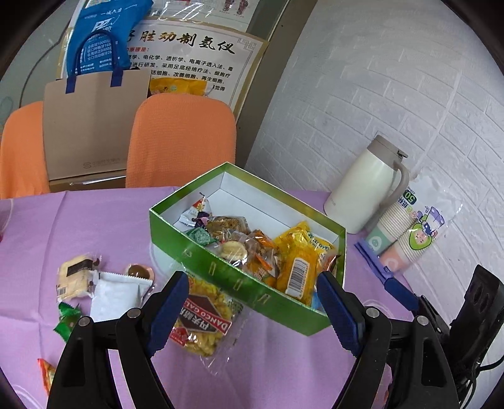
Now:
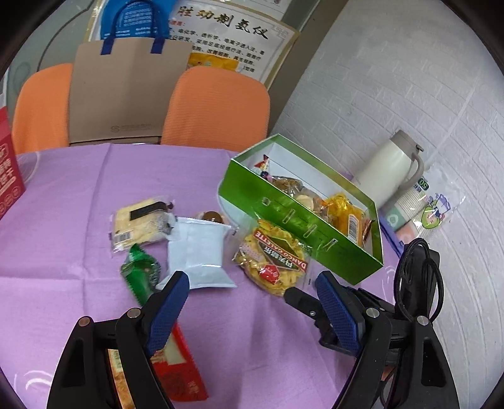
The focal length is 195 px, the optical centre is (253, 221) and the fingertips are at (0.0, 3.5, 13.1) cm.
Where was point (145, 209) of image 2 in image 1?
[76, 266]
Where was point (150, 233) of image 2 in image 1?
[78, 290]
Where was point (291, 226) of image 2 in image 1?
[219, 278]
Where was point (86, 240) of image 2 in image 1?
[40, 290]
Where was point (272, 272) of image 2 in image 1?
[181, 335]
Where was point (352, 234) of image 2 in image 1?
[294, 286]
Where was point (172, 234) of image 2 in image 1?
[95, 291]
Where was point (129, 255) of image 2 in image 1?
[59, 311]
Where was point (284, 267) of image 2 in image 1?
[196, 329]
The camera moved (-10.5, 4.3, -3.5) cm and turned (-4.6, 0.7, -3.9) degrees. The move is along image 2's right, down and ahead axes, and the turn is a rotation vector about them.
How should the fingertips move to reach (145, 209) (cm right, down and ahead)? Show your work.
Match in image 1: (76, 266)
Lens distortion: too large to triangulate
Estimated depth ≈ 20.3 cm
Right of the camera ≈ -12.7 cm
Down from the camera ≈ -1.4 cm
Offset = (right, down, depth) − fingertips = (-12.7, -1.4, 20.3) − (0.0, 3.5, 13.1) = (-12.7, -4.9, 7.2) cm
Between the fingers? no
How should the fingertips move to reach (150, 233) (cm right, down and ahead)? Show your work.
Match in image 1: (78, 290)
Lens distortion: too large to triangulate
Estimated depth ≈ 18.2 cm
Right of the camera ≈ -10.7 cm
Down from the camera ≈ 1.3 cm
Offset = (right, down, depth) − fingertips = (-10.7, 1.3, 18.2) − (0.0, 3.5, 13.1) = (-10.7, -2.2, 5.1) cm
Between the fingers? no
